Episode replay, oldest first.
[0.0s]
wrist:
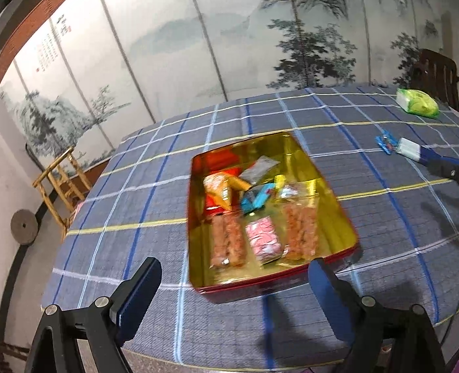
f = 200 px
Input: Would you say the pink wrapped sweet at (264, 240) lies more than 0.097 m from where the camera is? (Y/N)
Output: Y
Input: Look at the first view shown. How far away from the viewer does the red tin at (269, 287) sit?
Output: 0.180 m
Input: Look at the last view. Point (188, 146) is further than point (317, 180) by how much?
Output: 0.238 m
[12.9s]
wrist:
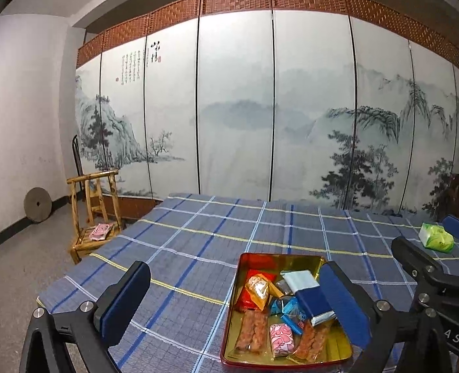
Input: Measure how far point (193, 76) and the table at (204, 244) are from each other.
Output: 1.143 m
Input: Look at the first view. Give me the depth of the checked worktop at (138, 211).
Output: 0.360 m
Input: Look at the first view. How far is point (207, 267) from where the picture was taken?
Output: 0.235 m
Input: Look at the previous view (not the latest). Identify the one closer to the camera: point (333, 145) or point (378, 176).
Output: point (378, 176)
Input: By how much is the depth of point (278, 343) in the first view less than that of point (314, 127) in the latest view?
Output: 0.922 m
